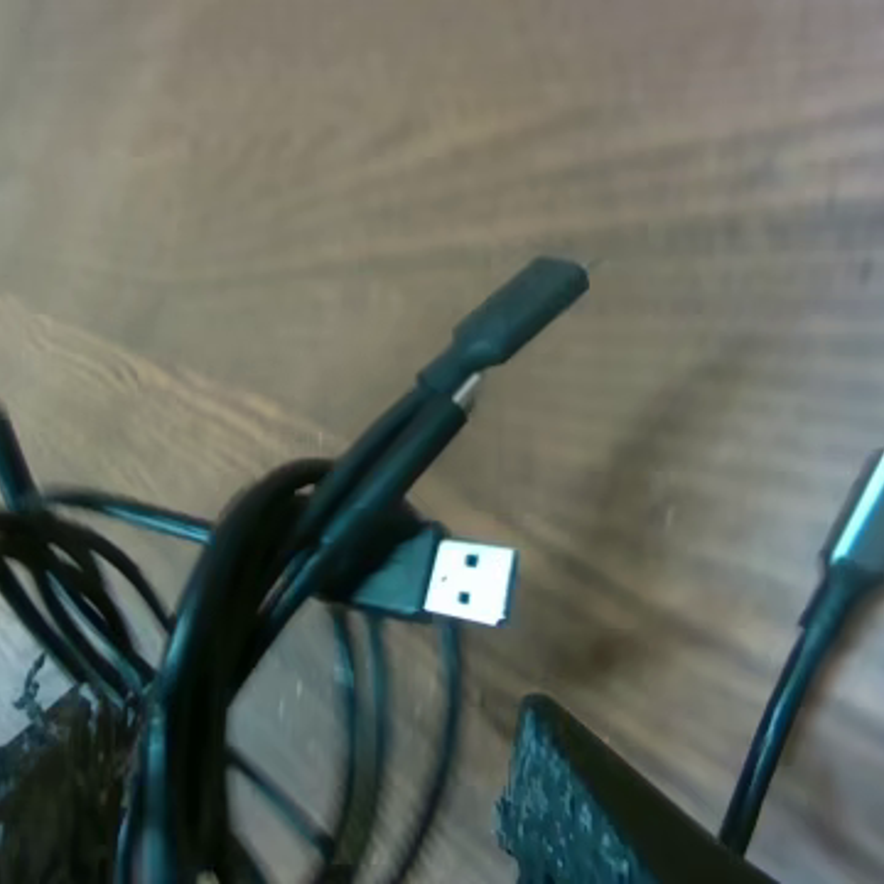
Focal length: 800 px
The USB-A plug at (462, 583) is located 4 cm from the end effector's fingertips.
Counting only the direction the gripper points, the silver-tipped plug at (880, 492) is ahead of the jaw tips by 6 cm.
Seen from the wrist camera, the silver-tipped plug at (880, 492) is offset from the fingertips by 11 cm right.
